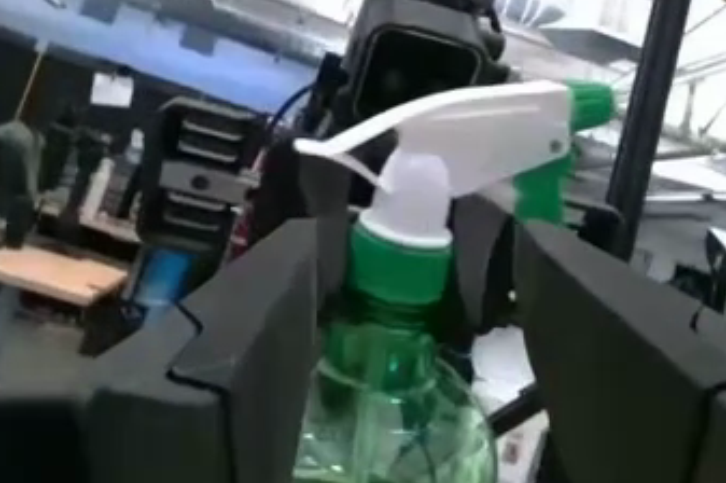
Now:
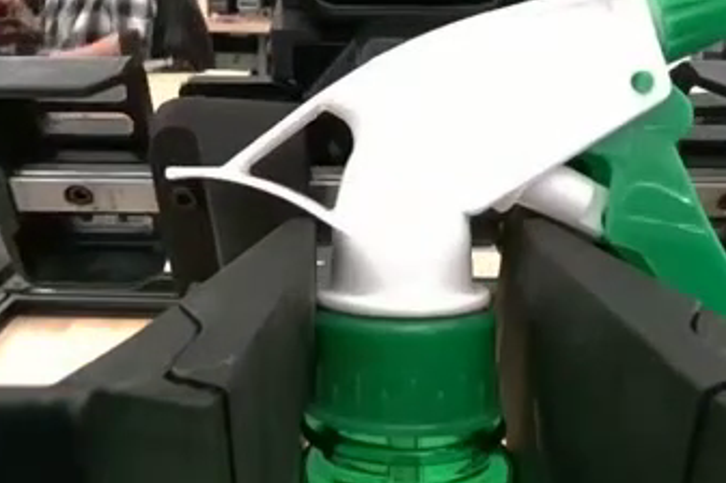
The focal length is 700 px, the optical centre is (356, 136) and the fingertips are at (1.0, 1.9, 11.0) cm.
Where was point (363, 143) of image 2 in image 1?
[405, 145]
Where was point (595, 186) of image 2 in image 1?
[517, 192]
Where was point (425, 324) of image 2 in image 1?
[420, 253]
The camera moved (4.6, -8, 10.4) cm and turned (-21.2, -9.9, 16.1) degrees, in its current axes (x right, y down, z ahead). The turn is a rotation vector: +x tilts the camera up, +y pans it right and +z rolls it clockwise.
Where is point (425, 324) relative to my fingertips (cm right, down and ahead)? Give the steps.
In image 1: (420, 253)
Lens distortion: small
With the camera's turn undone = (420, 253) rotated by (21.2, 9.9, -16.1) degrees = (541, -48)
Shift in y = -48 - 324 = -372 px
Pixels from centre = -48 - 136 = -184 px
Depth = (focal length * move down - pixels from centre * move ahead) / shift = (700 * (-8) - (-184) * 10.4) / (-372) = (-5600 - (-1913.6)) / (-372) = -3686.4 / (-372) = 9.9 cm
Right of the camera = (x - centre x) * depth / focal length = (425 - 356) * 9.9 / 700 = 1.0 cm
Down from the camera = (y - centre y) * depth / focal length = (324 - 136) * 9.9 / 700 = 2.7 cm
Offset = (right, down, depth) - fingertips = (1.0, 2.7, 9.9) - (1.0, 1.9, 11.0) = (0.0, 0.8, -1.1) cm
Between the fingers? yes
